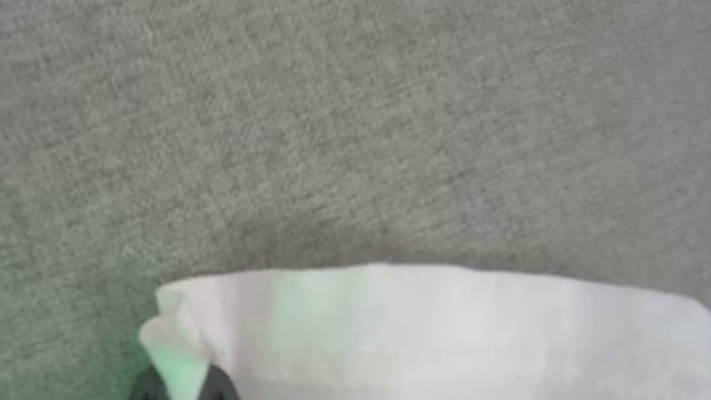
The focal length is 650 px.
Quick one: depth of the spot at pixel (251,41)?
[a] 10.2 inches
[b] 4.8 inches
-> [b] 4.8 inches
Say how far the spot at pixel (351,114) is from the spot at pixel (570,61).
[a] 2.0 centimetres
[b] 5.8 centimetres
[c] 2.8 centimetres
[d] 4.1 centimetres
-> [b] 5.8 centimetres
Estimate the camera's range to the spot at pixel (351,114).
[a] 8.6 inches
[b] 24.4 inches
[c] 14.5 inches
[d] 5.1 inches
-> [d] 5.1 inches
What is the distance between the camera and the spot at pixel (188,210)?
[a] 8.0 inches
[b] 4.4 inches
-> [b] 4.4 inches
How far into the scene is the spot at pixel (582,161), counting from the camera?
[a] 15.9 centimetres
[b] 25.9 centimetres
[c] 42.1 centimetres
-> [a] 15.9 centimetres
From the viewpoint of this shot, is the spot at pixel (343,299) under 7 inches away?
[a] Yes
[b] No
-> [a] Yes
